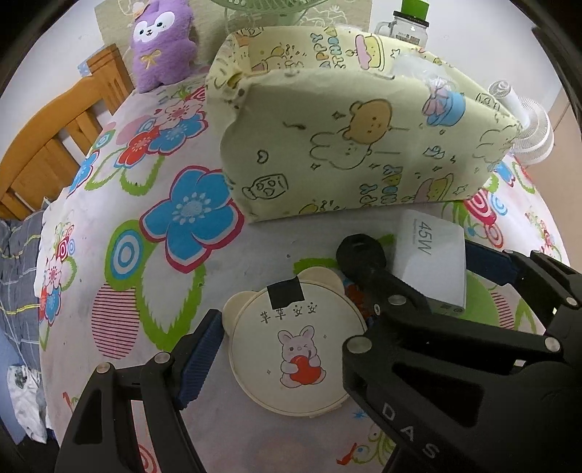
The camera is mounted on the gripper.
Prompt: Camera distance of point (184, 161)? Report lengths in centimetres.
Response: around 17.6 cm

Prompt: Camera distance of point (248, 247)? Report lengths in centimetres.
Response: around 14.0 cm

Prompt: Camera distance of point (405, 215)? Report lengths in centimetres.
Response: around 12.1 cm

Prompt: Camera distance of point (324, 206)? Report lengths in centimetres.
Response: around 13.4 cm

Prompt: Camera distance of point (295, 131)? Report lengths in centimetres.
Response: around 7.8 cm

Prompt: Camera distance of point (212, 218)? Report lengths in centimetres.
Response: around 14.9 cm

